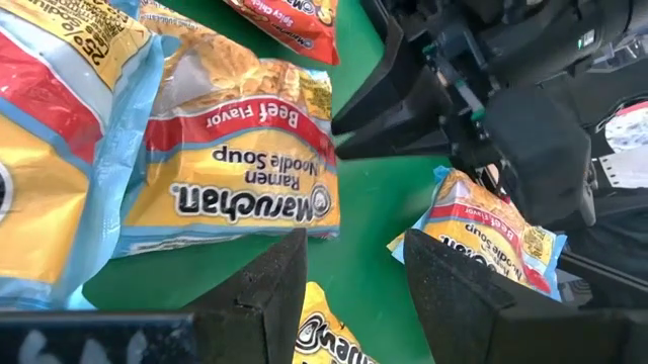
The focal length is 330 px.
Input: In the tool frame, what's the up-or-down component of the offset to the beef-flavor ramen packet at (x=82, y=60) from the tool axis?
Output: It's 57 mm up.
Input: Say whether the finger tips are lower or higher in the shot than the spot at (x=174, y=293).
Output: In the shot, the finger tips appear higher than the spot at (x=174, y=293).
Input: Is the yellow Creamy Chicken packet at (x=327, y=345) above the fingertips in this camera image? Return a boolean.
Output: False.
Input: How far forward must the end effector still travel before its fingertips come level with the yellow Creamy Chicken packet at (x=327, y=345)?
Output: 36 mm from the fingertips.
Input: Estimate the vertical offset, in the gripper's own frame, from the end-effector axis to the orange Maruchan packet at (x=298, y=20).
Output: Target offset 87 mm up.
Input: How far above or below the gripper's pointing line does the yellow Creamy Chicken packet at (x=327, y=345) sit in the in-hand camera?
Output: Estimate: 83 mm down.
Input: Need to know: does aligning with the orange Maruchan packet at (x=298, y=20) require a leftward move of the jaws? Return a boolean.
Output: true
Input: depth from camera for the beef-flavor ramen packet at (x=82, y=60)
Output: Its depth is about 100 mm.
